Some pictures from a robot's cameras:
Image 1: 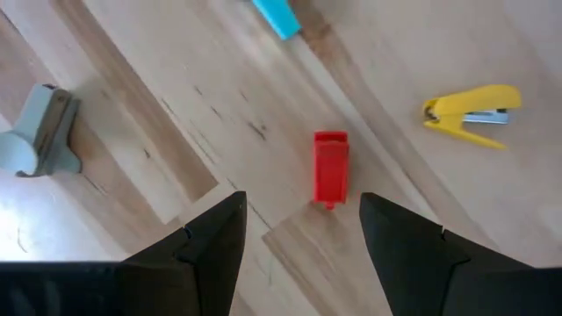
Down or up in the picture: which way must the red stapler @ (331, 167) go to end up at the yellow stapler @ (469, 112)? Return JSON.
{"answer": "up"}
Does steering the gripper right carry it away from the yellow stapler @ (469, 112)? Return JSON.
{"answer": false}
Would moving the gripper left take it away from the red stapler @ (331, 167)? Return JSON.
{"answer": true}
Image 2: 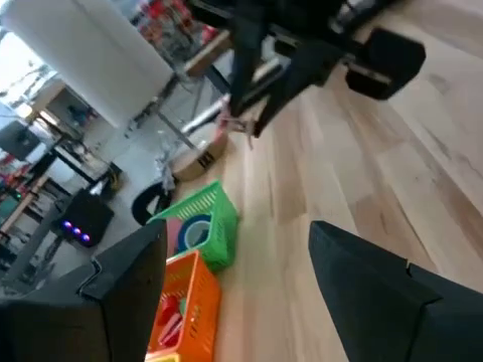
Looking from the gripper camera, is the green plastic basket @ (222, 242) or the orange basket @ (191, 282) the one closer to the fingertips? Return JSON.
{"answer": "orange basket"}
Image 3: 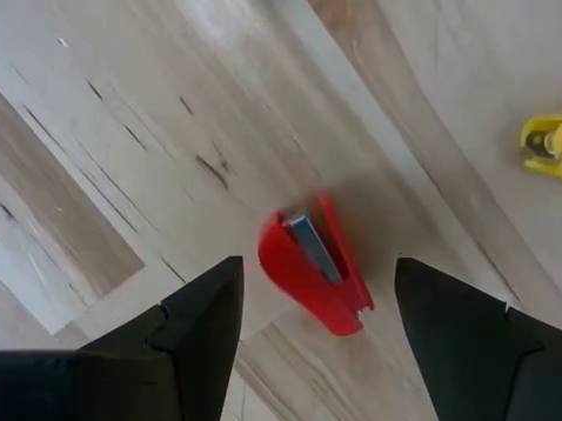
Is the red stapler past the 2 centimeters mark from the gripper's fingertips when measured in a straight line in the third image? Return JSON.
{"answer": false}
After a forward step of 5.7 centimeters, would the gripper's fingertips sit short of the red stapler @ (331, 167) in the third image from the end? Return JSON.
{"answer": false}
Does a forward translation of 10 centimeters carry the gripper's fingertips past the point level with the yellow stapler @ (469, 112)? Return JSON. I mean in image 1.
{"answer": true}
